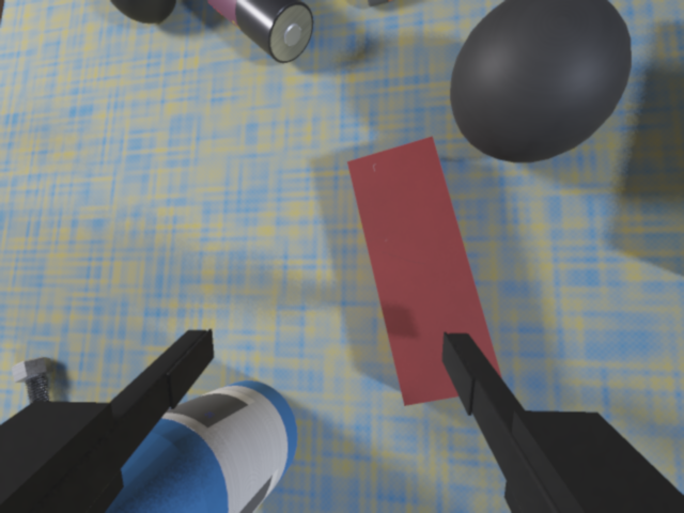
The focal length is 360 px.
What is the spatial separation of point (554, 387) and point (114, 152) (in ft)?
0.941

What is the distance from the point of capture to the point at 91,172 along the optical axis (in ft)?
0.777

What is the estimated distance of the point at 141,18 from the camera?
225mm

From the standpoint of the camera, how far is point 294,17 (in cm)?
19.4

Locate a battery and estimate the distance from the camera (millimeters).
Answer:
(271, 25), 187 millimeters

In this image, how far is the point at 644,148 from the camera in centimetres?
17.1

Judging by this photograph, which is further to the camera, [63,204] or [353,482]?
[63,204]

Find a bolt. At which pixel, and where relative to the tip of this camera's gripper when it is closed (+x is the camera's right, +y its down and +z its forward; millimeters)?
(34,376), offset (-175, 36, 70)

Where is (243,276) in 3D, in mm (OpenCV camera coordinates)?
(-56, 11, 204)

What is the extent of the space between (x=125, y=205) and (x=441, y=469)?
0.770 feet

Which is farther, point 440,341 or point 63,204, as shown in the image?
point 63,204

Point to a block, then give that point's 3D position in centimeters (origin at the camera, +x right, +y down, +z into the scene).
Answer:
(418, 265), at (3.5, 0.4, 16.3)

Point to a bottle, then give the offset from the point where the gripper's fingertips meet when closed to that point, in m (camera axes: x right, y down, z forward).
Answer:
[212, 454], offset (-0.038, 0.032, -0.020)

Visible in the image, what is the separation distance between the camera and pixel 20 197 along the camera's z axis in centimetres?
24.7

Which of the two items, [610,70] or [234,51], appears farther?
[234,51]

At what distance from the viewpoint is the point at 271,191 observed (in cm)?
20.8

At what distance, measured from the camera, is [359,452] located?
177mm

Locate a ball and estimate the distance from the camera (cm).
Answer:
[540,77], 12.4 cm

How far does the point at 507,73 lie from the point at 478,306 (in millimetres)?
91

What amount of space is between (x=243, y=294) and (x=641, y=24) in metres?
0.248

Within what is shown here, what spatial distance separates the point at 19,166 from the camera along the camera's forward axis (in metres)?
0.251

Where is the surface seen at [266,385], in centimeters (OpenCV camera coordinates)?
(-4.0, 6.9, 19.1)
